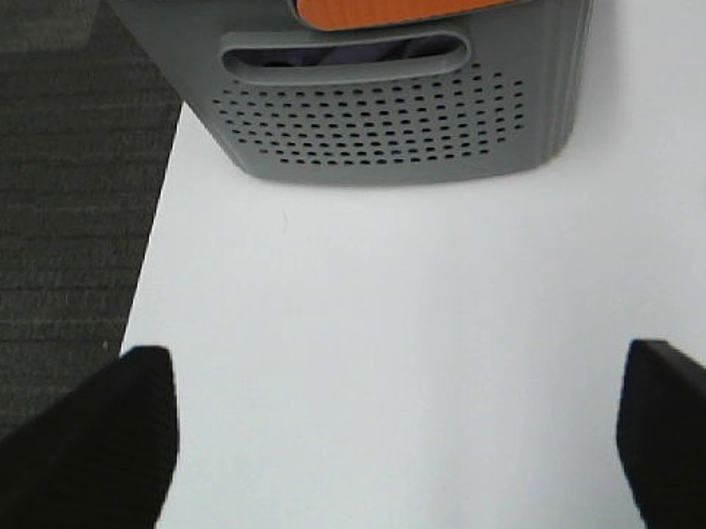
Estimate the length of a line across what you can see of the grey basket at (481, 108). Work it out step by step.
True size ≈ 24.8 cm
Edge pixels: (109, 0), (573, 109)
Apparent size = √((573 - 109)² + (109 - 0)²) = 477 px
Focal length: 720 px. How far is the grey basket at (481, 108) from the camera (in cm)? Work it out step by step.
Depth = focal length × true size / apparent size = 720 × 24.8 / 477 = 37.4 cm
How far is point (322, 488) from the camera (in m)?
0.386
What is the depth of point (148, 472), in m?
0.107
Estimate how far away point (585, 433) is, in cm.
37.9
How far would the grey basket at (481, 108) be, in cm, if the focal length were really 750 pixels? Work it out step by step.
Depth = focal length × true size / apparent size = 750 × 24.8 / 477 = 39.0 cm
